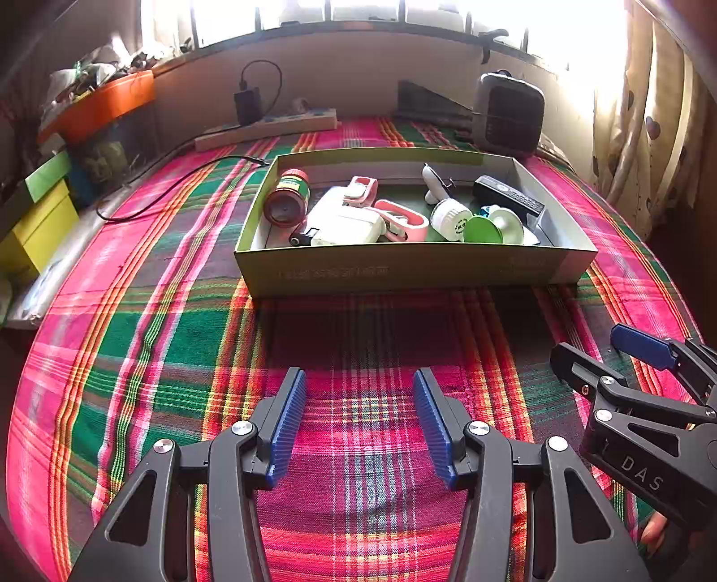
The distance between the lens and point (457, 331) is 144 millimeters.
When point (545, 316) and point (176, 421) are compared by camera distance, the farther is point (545, 316).
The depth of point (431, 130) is 405 millimeters.
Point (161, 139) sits 424 millimeters from the camera.
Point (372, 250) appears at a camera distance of 136 millimeters.
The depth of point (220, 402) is 118 millimeters.
